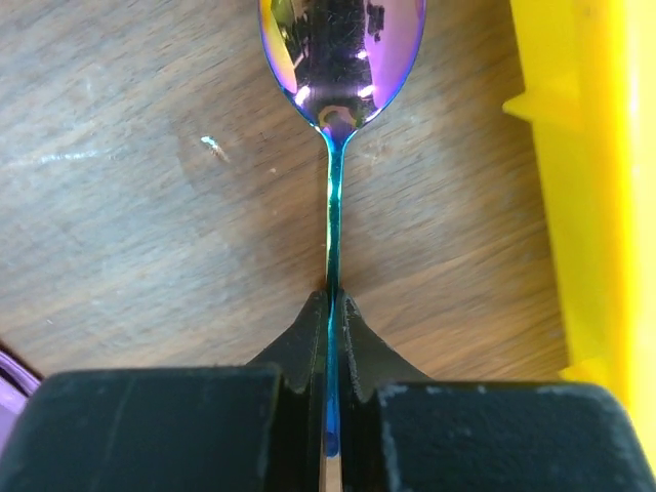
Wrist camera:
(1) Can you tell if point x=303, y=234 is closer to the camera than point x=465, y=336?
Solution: yes
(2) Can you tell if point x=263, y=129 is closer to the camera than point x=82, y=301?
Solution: yes
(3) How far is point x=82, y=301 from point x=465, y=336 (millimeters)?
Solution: 152 mm
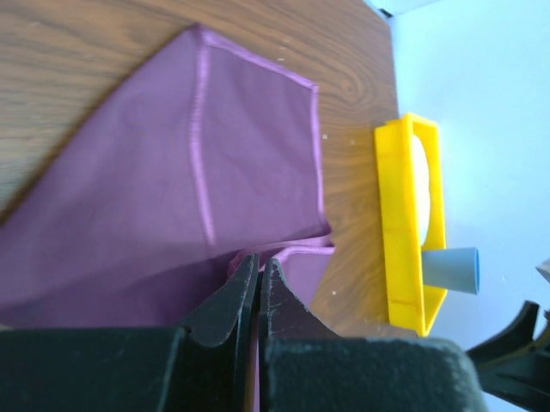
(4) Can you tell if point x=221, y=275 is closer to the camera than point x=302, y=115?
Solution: yes
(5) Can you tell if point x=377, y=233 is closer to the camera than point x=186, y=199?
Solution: no
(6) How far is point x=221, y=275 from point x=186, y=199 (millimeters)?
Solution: 66 mm
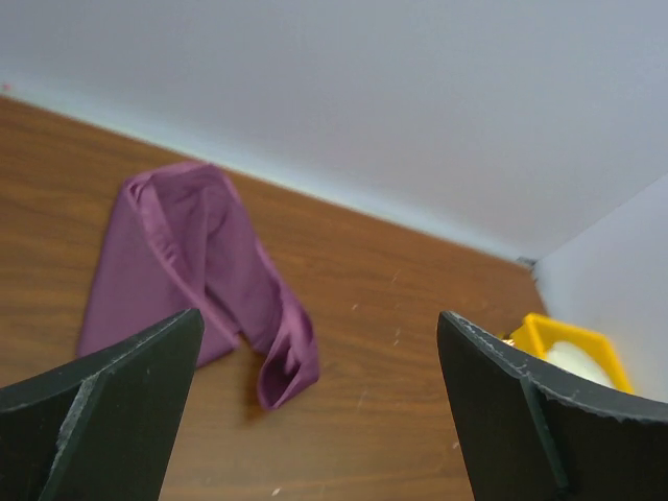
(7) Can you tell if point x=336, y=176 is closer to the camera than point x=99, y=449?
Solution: no
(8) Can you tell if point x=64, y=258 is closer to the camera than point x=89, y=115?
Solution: yes
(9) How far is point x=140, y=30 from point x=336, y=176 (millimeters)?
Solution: 377 mm
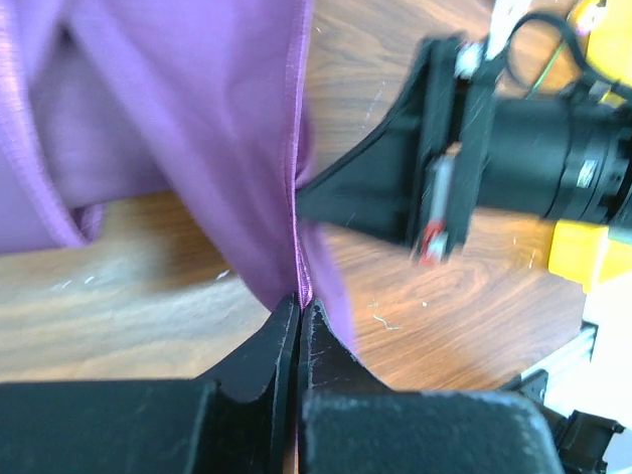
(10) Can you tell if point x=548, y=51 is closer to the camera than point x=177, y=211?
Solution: no
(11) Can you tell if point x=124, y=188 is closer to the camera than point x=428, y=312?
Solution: yes
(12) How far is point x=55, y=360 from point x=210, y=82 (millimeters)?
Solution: 166 mm
